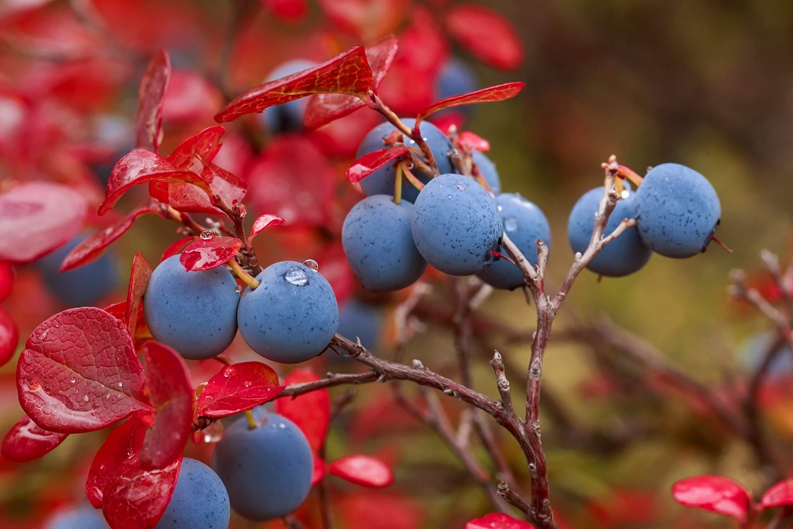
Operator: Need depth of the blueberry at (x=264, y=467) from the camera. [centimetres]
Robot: Roughly 10.2 centimetres.
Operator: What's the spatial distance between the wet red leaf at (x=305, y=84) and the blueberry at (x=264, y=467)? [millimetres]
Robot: I'd say 35 millimetres.
